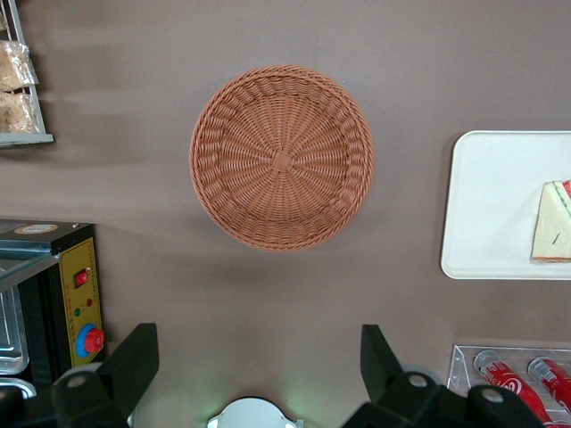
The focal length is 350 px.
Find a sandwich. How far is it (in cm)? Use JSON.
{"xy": [553, 223], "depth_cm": 57.4}
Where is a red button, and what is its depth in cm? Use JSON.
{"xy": [90, 339], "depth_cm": 61.3}
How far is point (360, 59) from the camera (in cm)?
55.8
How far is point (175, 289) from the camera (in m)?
0.666
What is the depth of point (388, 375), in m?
0.112
